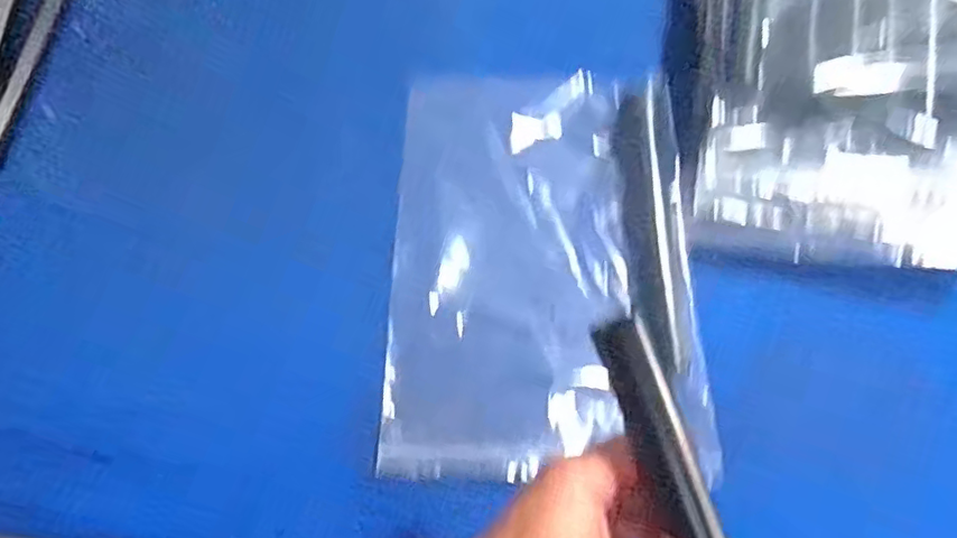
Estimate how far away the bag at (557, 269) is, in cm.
47.3
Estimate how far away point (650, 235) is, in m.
0.464
